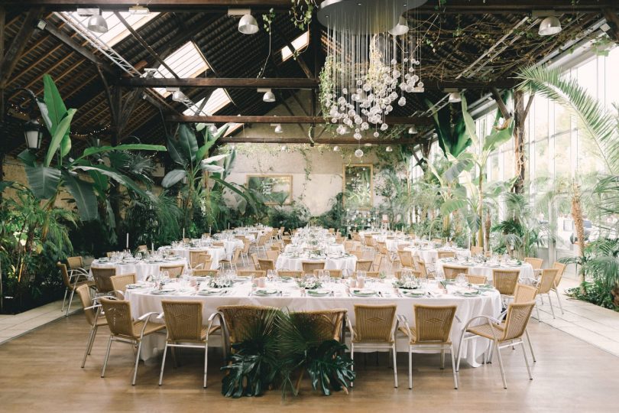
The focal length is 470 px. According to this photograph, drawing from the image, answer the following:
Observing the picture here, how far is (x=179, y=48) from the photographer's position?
1083 cm

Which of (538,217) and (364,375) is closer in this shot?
(364,375)

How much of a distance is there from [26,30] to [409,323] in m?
6.29

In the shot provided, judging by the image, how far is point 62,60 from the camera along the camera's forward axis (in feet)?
29.0

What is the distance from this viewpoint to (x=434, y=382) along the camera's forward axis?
13.8ft

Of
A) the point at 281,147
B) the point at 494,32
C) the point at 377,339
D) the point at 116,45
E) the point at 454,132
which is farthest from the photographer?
the point at 281,147

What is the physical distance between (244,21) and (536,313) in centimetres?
566

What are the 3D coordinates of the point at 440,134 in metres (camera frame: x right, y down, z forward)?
(3.48, -1.92, 12.46)

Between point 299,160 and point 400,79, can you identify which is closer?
point 400,79

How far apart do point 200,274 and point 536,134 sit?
8.14 m

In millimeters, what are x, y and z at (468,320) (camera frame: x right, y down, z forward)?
(1527, 1088, 4492)

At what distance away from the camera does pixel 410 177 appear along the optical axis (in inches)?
795

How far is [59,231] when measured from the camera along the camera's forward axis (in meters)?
6.74

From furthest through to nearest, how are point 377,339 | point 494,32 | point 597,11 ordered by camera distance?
point 494,32, point 597,11, point 377,339

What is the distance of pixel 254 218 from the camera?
1973 centimetres

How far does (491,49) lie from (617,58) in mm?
2039

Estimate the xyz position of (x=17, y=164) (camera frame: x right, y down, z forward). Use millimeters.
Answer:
(-7132, -1035, 11438)

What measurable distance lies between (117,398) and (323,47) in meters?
12.9

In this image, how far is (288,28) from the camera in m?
13.2

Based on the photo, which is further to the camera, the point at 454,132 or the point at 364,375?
the point at 454,132

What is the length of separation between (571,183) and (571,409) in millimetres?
5134

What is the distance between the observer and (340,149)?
2114 centimetres

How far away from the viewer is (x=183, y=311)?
405cm
